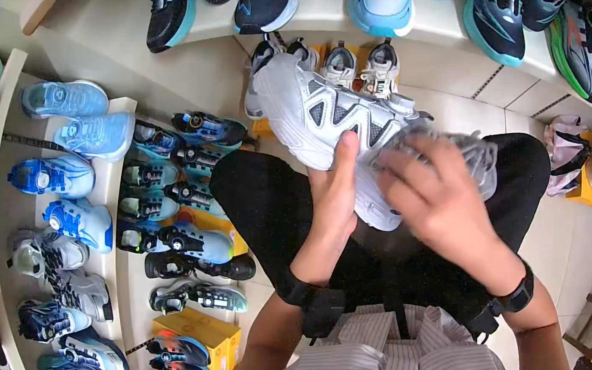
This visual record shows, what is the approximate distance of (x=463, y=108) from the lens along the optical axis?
82.2 centimetres

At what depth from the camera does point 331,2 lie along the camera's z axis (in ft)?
1.17

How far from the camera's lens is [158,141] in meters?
0.70

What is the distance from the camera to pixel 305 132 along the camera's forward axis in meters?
0.25

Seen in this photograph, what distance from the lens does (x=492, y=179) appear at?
0.659 ft

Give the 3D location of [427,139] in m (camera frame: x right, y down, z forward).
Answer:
(0.109, -0.040, 0.196)

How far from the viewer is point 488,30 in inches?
9.46

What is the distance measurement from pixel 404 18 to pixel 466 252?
11.69 inches

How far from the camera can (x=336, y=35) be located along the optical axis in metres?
0.71

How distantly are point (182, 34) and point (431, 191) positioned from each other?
1.609 ft

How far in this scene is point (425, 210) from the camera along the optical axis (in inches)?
7.12

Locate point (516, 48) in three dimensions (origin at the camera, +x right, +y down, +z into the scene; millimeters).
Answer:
(295, -202, 223)

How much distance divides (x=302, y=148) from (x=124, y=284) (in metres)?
0.80

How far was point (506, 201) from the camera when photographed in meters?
0.36

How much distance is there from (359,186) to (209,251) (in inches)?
22.64

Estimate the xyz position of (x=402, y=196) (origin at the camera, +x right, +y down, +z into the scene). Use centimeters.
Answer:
(8.3, 0.8, 19.2)

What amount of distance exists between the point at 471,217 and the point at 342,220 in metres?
0.13

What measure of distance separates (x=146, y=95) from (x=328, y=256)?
0.67 m

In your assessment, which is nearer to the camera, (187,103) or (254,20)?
(254,20)
